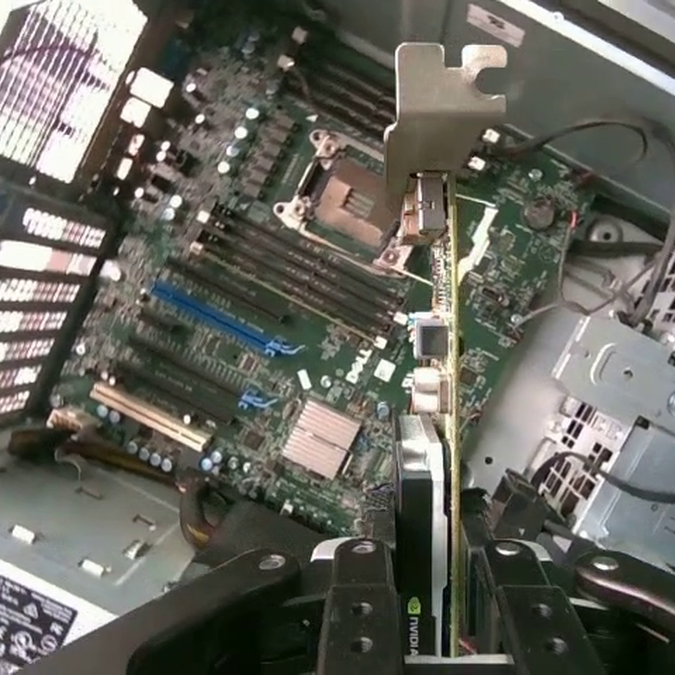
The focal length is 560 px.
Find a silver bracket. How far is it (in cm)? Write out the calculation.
Location: (612, 366)
Edge pixels: (614, 417), (655, 341)
Apparent size = sqrt((655 - 614)^2 + (417 - 341)^2) = 86 px
Actual size ≈ 4.8 cm
Distance = focal length * actual size / apparent size = 560 * 4.8 / 86 = 31.3 cm
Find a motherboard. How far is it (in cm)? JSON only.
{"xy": [249, 350], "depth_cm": 39.0}
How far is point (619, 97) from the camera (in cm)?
27.9
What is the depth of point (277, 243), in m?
0.383
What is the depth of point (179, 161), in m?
0.373
